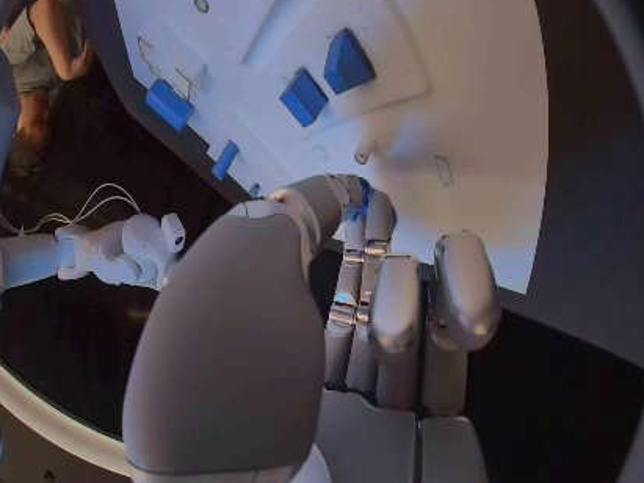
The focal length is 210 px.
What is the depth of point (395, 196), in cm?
16.2
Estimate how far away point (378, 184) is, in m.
0.16
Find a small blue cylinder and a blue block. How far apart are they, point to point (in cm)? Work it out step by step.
Small blue cylinder: pixel (227, 156), depth ≈ 22.9 cm
Blue block: pixel (303, 96), depth ≈ 10.4 cm
Difference in the image plane ≈ 9.2 cm
Depth difference = 22.9 - 10.4 = 12.5 cm
Total distance = √(difference in the image plane² + depth difference²) = √(9.2² + 12.5²) = 15.5 cm
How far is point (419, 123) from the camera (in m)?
0.10
